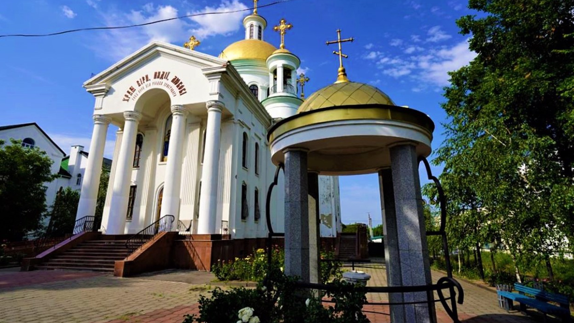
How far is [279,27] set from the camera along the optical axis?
2731 cm

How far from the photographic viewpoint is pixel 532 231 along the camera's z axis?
26.6ft

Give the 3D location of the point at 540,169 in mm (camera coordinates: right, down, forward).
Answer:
(7424, 231, 8674)

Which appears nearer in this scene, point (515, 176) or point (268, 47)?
point (515, 176)

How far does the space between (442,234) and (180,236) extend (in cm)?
1191

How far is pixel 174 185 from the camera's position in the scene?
14.5 meters

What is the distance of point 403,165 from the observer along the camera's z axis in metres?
3.90

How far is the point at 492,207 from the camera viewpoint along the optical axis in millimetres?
8982

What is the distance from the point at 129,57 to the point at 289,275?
17.5 meters

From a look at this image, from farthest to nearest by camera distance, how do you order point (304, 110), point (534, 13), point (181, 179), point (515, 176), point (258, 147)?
point (258, 147) → point (181, 179) → point (534, 13) → point (515, 176) → point (304, 110)

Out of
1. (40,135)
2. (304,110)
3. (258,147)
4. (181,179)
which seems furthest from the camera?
(40,135)

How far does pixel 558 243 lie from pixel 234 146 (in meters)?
13.5

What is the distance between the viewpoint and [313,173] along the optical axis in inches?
216

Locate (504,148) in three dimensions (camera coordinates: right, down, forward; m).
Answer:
(6.73, -0.39, 9.17)

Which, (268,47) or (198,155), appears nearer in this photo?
(198,155)

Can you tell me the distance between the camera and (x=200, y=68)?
51.4 feet

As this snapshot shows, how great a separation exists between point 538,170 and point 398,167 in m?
7.48

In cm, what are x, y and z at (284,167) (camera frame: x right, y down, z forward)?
(-4, 10, 435)

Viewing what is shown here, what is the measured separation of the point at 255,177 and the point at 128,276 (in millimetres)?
10014

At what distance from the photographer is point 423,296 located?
11.4 feet

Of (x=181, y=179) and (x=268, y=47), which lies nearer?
(x=181, y=179)

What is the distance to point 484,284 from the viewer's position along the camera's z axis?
10.8m

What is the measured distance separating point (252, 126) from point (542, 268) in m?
15.4
